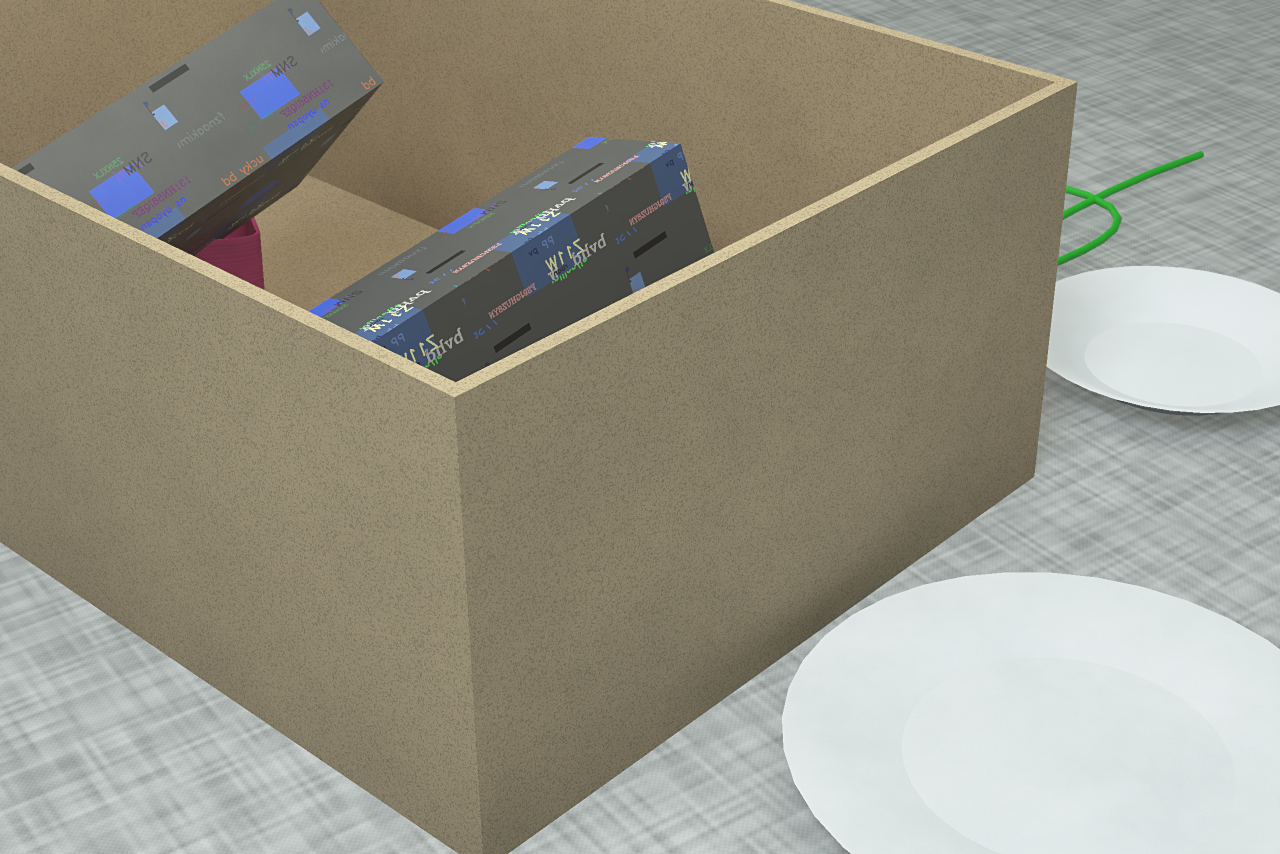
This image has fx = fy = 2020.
Need depth of pixel (1193, 291) from the camera. I need it in cm.
121.5 centimetres.

Roughly how far is the plate at (1168, 339) from pixel (182, 244) in the actual scene (cm)?
56.6 centimetres.

For pixel (903, 804) and pixel (182, 244), which is farther from the camera?
Pixel (182, 244).

Depth estimate for pixel (1067, 92), please. I need it in cm.
95.0 centimetres.

